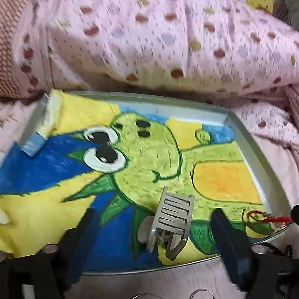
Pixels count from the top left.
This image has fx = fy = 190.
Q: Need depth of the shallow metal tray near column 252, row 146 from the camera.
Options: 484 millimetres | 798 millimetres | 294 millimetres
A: 294 millimetres
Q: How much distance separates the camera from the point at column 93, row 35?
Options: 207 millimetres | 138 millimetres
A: 207 millimetres
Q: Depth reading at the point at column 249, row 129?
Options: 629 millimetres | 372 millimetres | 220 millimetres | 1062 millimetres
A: 372 millimetres
